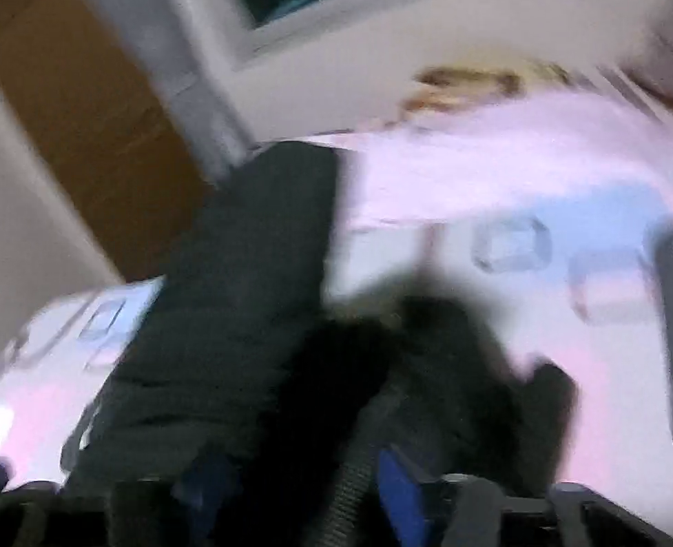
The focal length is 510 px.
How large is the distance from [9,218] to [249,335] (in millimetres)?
2392

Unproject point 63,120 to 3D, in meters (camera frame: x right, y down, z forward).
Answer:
(-1.204, -0.721, 1.998)

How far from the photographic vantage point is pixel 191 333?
0.237 m

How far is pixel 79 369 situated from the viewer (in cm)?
61.3

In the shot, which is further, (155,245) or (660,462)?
(155,245)

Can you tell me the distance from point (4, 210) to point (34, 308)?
501 mm

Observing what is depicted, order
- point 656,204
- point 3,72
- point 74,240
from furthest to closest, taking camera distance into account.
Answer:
1. point 74,240
2. point 3,72
3. point 656,204

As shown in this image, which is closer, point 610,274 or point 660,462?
point 660,462

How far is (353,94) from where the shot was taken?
1.800 metres

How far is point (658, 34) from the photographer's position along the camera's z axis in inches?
47.53

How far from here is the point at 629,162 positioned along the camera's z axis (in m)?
0.587

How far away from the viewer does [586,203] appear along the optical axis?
0.485 metres

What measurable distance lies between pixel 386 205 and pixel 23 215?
83.86 inches

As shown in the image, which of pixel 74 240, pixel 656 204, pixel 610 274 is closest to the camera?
pixel 610 274

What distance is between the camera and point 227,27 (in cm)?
175.0

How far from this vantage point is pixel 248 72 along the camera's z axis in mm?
1836

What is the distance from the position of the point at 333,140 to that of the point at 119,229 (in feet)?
5.012

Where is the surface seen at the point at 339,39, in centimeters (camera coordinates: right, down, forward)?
(2.0, -84.3, 171.0)

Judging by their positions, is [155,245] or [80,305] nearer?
[80,305]

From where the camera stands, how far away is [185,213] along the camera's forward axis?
2166mm

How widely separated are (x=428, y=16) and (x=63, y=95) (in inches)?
60.17

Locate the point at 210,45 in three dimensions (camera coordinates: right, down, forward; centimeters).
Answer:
(-46.6, -88.6, 179.6)

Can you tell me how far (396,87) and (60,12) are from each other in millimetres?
1385
